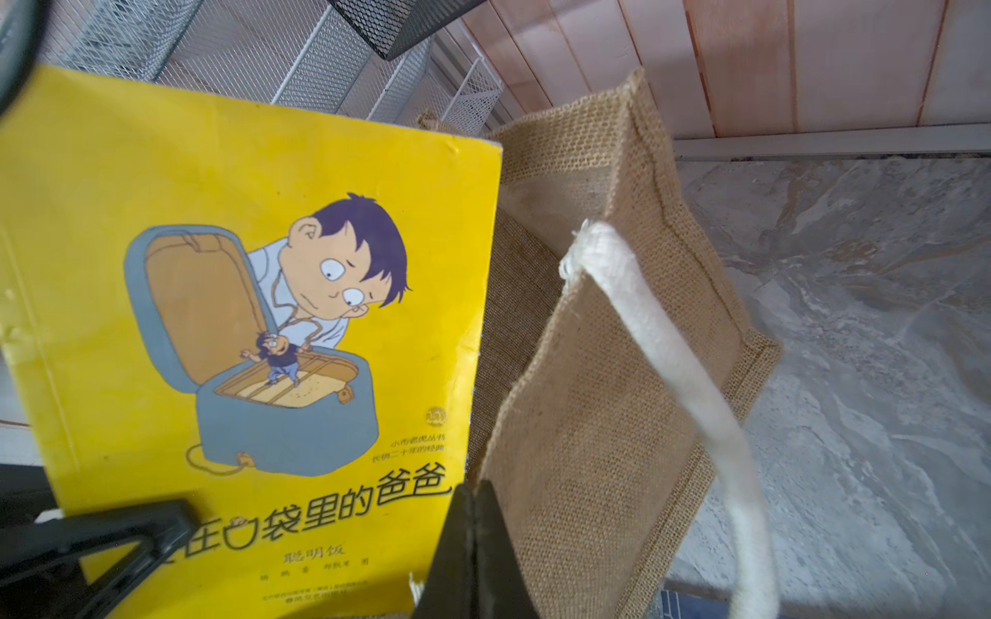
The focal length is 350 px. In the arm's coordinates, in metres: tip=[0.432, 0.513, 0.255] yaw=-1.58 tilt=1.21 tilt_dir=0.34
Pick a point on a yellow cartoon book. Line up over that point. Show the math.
Yellow cartoon book: at (245, 259)
Where the gripper would land: (705, 544)
Offset right in the image ≈ -0.031 m
Offset up in the image ≈ 0.055 m
Image right, in the arm's axes = (cos(yaw), sin(yaw)) = (cos(-1.58), sin(-1.58)) = (-0.009, -1.000)
Image up, in the arm's axes = (-sin(yaw), cos(yaw)) = (1.000, -0.009)
Move = offset right × image right + offset up × image up = -0.031 × (-0.009, -1.000) + 0.055 × (1.000, -0.009) = (0.055, 0.031) m
New position = tip + move = (0.432, 0.513) + (0.055, 0.031) = (0.487, 0.544) m
Length of the move = √(0.055² + 0.031²) = 0.063 m
Lined up already (within 0.02 m)? 0.063 ≥ 0.02, so no
